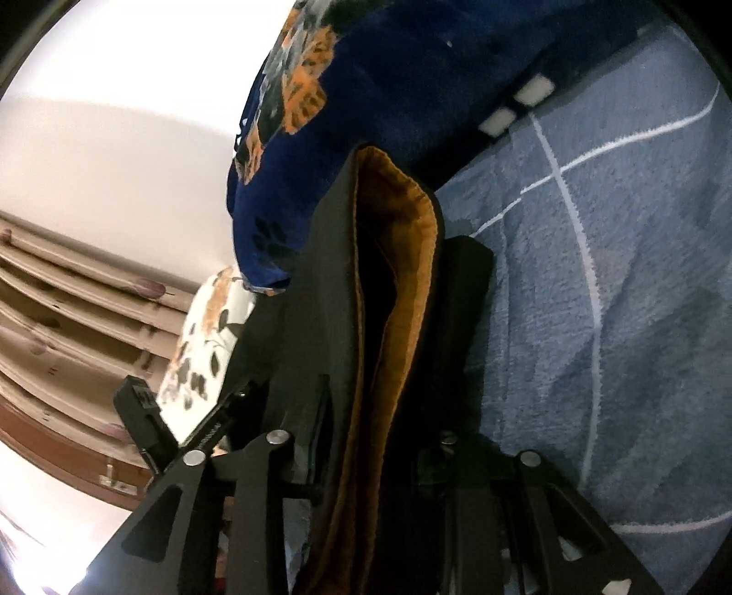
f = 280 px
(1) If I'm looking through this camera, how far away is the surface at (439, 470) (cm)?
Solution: 7.1 cm.
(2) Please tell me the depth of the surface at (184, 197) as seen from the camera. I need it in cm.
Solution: 47.2 cm.
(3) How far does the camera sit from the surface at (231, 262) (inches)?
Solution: 28.6 in.
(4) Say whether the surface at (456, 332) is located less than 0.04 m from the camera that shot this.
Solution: Nope.
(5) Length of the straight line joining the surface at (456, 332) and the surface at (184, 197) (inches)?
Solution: 24.1 in.
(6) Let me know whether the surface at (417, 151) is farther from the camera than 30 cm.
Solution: Nope.
